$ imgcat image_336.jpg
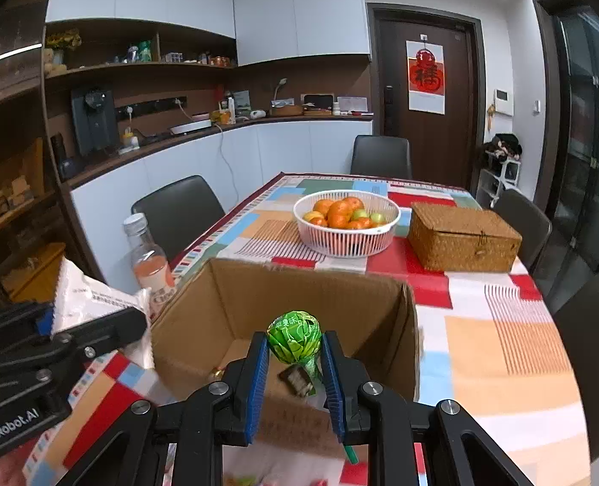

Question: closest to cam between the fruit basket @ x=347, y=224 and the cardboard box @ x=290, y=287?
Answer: The cardboard box.

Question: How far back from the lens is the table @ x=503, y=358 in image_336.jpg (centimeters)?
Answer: 29.0 cm.

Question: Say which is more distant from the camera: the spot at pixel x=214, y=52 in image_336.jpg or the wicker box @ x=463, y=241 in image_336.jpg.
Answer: The spot at pixel x=214, y=52 in image_336.jpg.

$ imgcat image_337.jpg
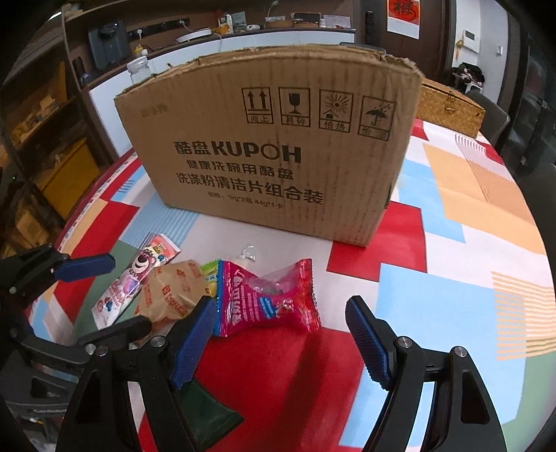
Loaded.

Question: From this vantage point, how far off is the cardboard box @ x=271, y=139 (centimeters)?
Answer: 12.1 cm.

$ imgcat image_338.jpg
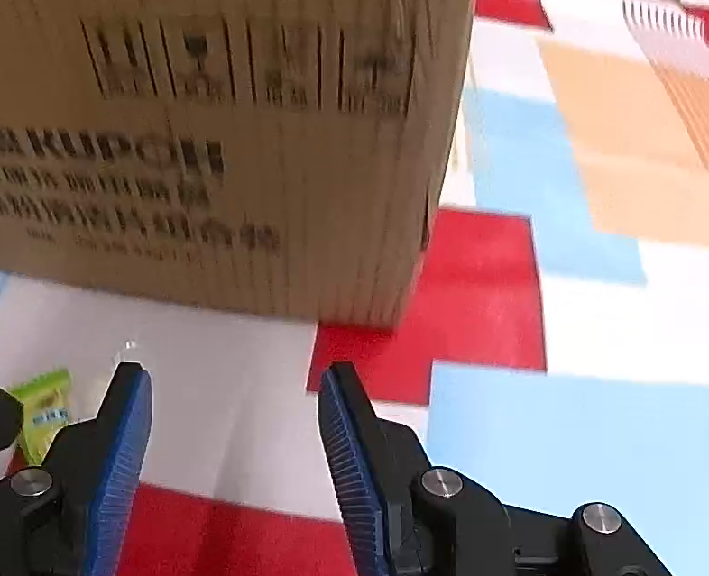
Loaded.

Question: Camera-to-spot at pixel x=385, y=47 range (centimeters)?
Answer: 11.6 cm.

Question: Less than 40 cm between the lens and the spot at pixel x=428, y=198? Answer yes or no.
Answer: Yes.

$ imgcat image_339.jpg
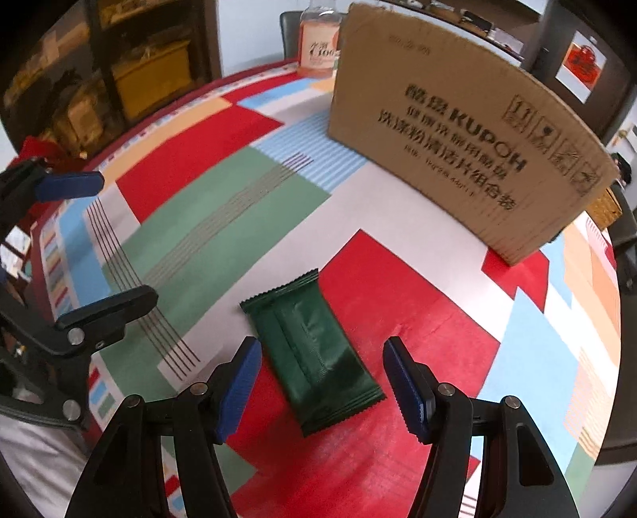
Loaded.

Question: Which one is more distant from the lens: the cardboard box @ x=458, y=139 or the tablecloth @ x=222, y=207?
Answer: The tablecloth.

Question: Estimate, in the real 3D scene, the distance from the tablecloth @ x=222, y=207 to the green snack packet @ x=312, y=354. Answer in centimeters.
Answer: 13.6 cm.

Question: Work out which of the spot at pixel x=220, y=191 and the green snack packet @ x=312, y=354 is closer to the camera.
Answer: The green snack packet @ x=312, y=354.

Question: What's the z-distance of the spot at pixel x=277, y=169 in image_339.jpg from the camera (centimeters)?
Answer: 20.7 cm.

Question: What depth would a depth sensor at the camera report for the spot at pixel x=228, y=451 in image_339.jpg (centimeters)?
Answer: 11.3 cm.

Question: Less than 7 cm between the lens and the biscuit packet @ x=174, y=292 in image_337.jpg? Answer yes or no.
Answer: No.

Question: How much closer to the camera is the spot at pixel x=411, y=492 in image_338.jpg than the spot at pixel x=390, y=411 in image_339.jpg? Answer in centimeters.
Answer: 4.8 cm.

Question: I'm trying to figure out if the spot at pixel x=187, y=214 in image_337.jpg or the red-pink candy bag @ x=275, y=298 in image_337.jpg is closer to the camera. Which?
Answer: The red-pink candy bag @ x=275, y=298 in image_337.jpg.

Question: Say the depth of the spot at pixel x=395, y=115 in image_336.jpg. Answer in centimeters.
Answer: 202.6 cm.

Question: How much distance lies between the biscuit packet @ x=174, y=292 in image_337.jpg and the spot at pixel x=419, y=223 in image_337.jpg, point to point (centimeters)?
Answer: 23.9 cm.

